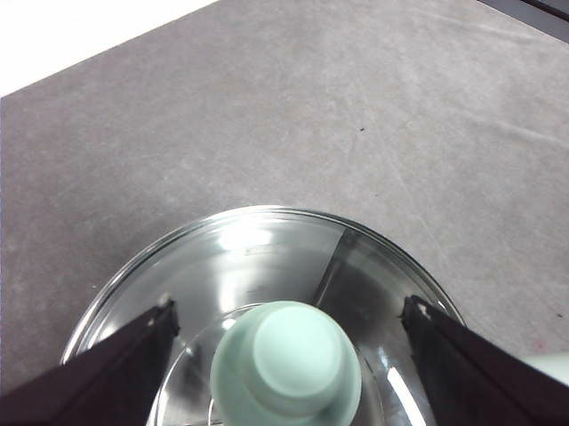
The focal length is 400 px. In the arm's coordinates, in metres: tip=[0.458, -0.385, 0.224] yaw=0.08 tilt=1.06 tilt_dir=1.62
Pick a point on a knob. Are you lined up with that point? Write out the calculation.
Knob: at (286, 363)
Going straight down, the gripper lands at: (294, 311)
Error right in the image: about -0.002 m
Error up in the image: about -0.015 m
Image right, in the arm's axes = (cos(yaw), sin(yaw)) = (cos(0.08), sin(0.08)) = (0.997, 0.080)
Image up, in the arm's axes = (-sin(yaw), cos(yaw)) = (-0.080, 0.997)
Move = error right * image right + error up * image up = -0.002 * (0.997, 0.080) + (-0.015) * (-0.080, 0.997) = (-0.001, -0.015) m
Target = tip + move = (0.458, -0.385) + (-0.001, -0.015) = (0.457, -0.400) m
Length of the move = sqrt((-0.001)^2 + (-0.015)^2) = 0.015 m
Lined up (within 0.02 m)? 0.015 < 0.02, so yes
